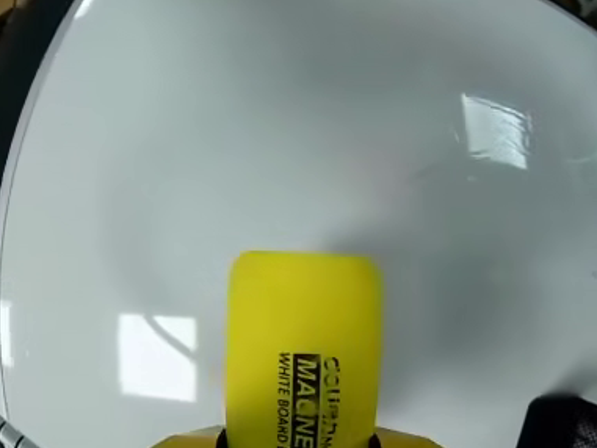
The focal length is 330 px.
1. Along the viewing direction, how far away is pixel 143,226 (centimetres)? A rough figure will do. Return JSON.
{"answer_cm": 20}
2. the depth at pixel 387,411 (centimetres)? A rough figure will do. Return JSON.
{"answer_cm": 18}
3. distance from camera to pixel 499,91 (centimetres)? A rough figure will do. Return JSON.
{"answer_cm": 23}
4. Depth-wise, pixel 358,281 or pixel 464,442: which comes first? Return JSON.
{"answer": "pixel 358,281"}
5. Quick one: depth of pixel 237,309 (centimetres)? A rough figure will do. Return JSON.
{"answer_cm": 9}
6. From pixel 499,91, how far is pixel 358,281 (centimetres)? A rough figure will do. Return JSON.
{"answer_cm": 24}
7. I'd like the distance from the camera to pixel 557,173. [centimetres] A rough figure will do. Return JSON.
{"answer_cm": 22}
